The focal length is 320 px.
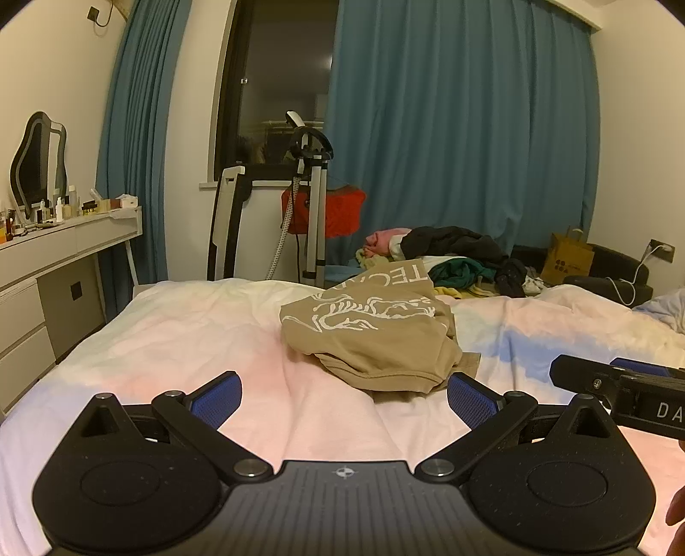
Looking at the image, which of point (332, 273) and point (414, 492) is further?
point (332, 273)

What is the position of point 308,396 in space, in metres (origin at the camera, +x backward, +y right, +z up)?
(-0.363, -0.047, -0.116)

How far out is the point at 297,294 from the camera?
2.171 feet

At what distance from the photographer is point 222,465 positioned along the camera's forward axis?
60mm

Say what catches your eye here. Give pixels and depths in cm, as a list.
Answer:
- bed (171, 342): 42.7 cm
- tan shirt (377, 338): 43.6 cm

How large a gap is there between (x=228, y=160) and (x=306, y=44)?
3.067ft

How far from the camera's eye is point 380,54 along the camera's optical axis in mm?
1426

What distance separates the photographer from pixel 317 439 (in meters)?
0.30

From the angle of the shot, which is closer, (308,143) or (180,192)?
(308,143)

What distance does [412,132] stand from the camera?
5.207ft

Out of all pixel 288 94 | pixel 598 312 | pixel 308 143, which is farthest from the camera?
pixel 288 94

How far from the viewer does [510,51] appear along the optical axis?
4.343 feet

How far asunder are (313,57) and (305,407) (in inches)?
81.69

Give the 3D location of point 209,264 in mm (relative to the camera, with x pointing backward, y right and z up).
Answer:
(-1597, -748, 177)

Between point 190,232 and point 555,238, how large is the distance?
7.359 feet

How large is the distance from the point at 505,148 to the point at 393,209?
0.77m

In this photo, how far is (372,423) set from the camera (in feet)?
1.06

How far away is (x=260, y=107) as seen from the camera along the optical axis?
67.48 inches
